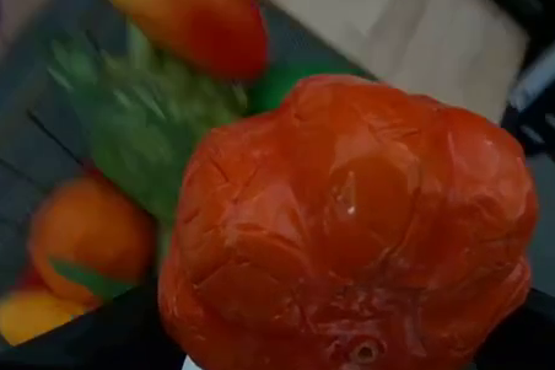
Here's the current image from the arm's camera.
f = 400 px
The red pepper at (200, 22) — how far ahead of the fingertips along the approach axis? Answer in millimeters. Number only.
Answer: 131
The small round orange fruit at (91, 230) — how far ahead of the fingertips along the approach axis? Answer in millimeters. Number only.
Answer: 114
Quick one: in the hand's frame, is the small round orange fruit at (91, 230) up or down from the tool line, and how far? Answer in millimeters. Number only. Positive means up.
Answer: -30
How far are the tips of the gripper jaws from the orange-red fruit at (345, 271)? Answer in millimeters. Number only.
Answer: 47
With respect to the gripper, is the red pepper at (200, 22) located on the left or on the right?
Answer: left
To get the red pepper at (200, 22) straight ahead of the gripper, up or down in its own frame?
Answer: up
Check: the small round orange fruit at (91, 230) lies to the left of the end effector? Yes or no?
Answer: yes
